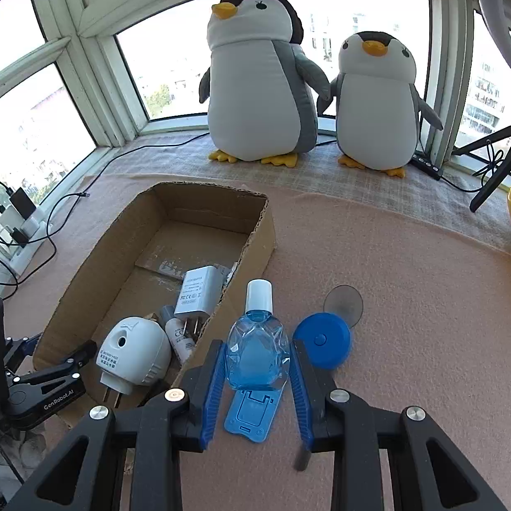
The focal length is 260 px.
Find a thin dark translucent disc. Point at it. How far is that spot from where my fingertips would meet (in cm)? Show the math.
Where the fingertips would meet: pixel (258, 350), depth ≈ 12.9 cm
Thin dark translucent disc: pixel (344, 302), depth ≈ 21.8 cm
Ahead = object depth - fingertip depth = 21.8 - 12.9 = 8.9 cm
Right of the fingertips ≈ 7.8 cm
Down from the fingertips ≈ -1.7 cm
Straight-line distance = √(ahead² + right² + down²) = √(8.9² + 7.8² + (-1.7)²) = 12.0 cm
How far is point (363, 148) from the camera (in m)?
0.30
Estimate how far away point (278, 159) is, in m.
0.36
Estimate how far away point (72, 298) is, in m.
0.22
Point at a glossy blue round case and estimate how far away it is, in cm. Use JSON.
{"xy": [323, 339], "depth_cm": 19.6}
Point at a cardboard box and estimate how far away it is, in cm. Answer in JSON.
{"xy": [255, 246], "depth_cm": 21.0}
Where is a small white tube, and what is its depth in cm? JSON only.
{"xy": [179, 337], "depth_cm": 20.9}
